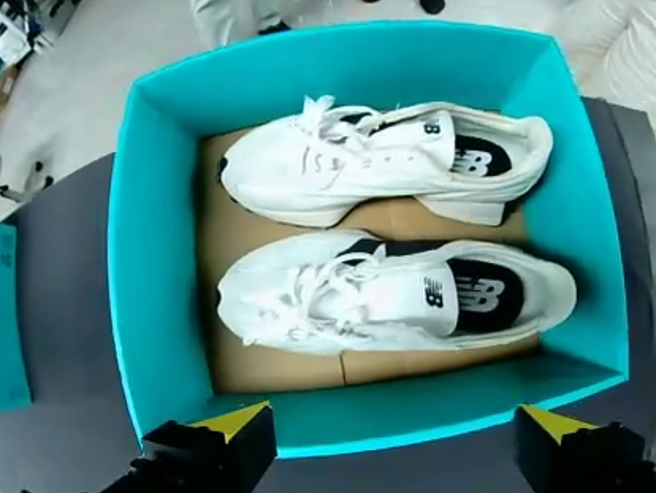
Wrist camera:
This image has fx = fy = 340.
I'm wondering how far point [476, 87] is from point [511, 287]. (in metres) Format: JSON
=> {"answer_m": 0.206}
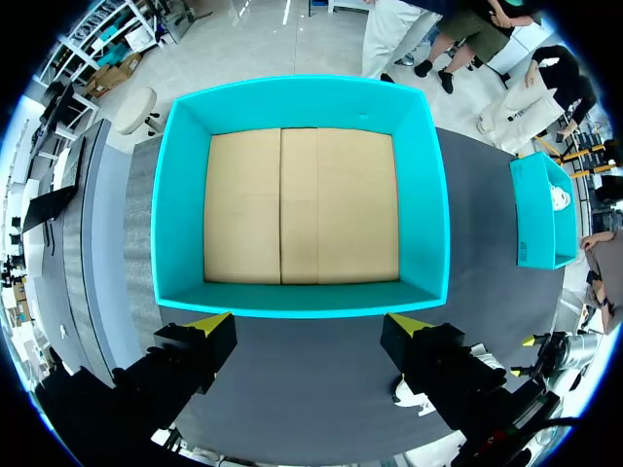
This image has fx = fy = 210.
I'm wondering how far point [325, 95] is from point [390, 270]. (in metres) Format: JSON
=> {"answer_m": 0.308}
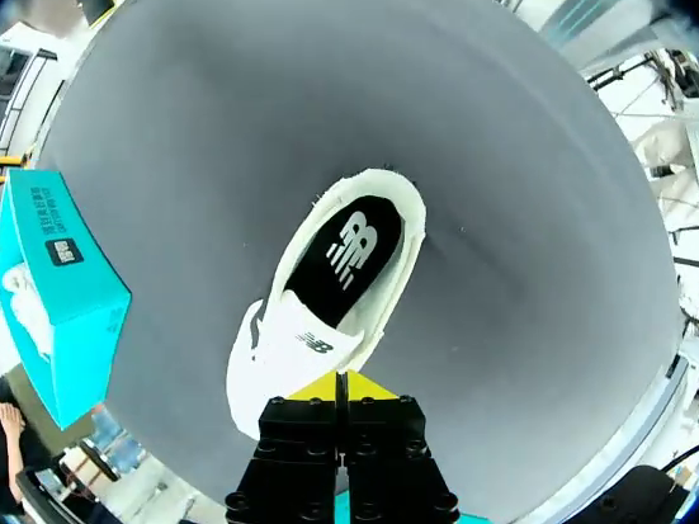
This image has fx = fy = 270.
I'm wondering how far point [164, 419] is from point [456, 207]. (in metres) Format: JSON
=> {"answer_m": 0.504}
